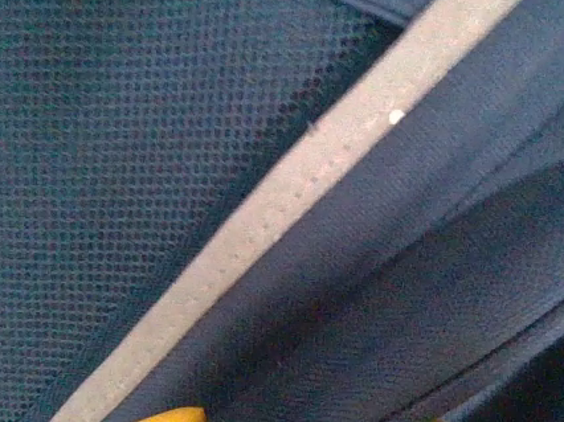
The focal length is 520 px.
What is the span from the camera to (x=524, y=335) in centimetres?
8.0

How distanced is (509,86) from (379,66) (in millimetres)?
20

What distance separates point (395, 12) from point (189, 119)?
3.9 cm

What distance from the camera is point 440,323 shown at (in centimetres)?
8.5

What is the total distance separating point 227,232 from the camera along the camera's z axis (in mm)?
88

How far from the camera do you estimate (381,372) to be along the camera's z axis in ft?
0.284

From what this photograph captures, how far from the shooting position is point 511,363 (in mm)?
80

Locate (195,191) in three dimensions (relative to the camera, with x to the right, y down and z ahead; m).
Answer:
(-0.015, -0.003, 0.093)

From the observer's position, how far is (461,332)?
8.4 centimetres

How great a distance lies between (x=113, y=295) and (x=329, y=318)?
4.2 centimetres

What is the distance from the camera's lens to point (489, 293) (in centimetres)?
8.4

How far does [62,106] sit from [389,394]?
78mm

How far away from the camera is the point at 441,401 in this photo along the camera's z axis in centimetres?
8.2

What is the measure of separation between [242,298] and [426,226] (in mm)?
34

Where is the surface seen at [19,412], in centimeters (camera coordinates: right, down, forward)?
(-5.6, 4.3, 10.8)

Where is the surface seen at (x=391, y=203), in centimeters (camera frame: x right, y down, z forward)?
(1.8, -0.1, 8.6)

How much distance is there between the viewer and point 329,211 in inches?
3.41
